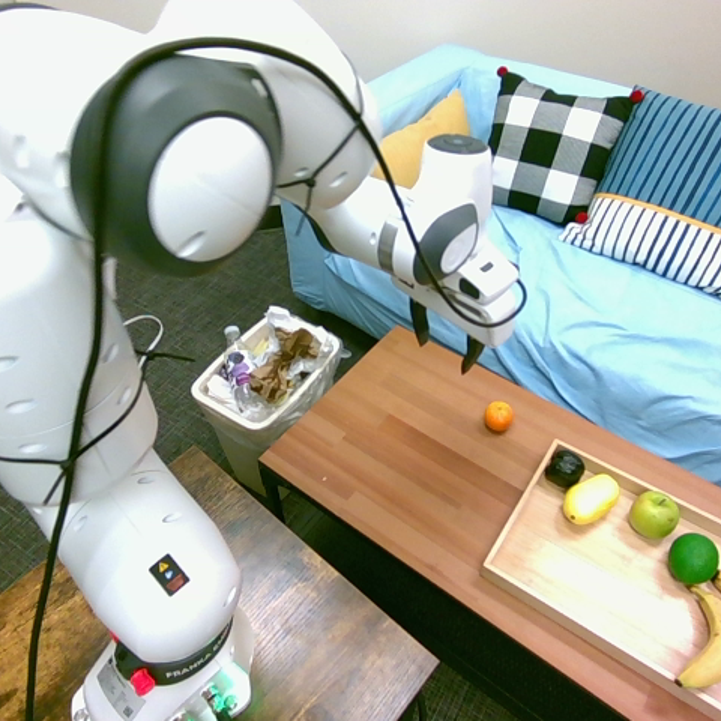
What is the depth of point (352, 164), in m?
0.465
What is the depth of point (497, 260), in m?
0.768
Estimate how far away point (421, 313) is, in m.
0.918
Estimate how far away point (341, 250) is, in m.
0.729
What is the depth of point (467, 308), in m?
0.806
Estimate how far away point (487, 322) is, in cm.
78.5
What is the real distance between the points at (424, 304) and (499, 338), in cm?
14.7
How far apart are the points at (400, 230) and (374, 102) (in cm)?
20.1
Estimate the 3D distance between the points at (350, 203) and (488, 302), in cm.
21.8
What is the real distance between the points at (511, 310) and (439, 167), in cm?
21.8
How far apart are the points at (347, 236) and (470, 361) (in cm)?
29.3
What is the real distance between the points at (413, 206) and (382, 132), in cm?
18.3
